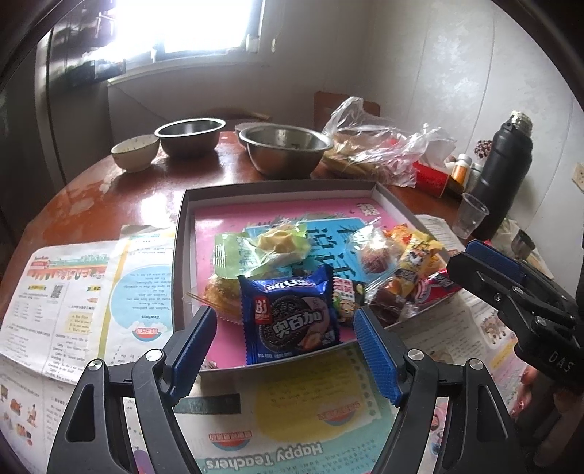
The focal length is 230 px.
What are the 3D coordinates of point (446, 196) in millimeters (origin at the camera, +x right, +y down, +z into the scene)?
(420, -142, 475)

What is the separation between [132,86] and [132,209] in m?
1.100

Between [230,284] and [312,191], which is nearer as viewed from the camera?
[230,284]

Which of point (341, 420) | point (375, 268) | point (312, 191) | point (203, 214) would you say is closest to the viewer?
point (341, 420)

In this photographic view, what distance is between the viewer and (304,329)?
147 millimetres

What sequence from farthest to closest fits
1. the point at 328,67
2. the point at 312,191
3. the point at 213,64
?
the point at 328,67, the point at 213,64, the point at 312,191

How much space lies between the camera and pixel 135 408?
0.362 feet

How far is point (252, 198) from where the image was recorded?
299mm

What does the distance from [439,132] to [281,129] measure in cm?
30.8

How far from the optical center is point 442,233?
1.100 ft

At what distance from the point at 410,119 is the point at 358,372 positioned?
3.915 ft

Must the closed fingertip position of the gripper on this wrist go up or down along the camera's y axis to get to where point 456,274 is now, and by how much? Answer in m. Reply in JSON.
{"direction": "up", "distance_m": 0.019}

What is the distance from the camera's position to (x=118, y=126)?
33.41 inches

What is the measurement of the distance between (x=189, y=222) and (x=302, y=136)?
30.5 centimetres

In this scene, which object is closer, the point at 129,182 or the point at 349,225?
the point at 349,225

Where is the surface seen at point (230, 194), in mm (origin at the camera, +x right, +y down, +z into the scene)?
(-75, -74, 286)

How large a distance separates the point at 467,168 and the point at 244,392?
68.5 centimetres

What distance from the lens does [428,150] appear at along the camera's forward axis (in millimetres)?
421

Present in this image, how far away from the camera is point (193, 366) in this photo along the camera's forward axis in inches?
3.10

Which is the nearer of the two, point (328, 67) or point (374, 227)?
point (374, 227)

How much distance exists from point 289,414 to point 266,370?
40mm

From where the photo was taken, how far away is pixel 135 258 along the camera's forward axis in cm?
21.7

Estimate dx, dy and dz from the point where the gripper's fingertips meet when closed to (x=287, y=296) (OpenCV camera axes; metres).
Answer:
(0.000, -0.004, 0.014)

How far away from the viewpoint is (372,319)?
3.92 inches

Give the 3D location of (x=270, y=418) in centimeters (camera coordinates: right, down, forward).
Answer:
(-1.2, 12.3, 13.1)

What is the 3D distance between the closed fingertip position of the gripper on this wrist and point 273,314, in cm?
1.6

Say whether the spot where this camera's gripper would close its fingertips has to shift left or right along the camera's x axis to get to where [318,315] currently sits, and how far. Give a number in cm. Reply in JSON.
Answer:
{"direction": "right", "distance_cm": 2.1}
